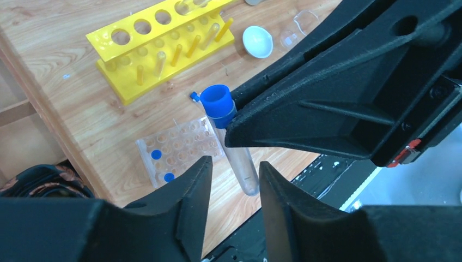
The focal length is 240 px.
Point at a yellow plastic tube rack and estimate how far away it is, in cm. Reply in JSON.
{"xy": [145, 58], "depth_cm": 37.9}
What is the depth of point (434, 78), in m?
0.10
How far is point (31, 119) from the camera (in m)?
0.32
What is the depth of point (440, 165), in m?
0.66
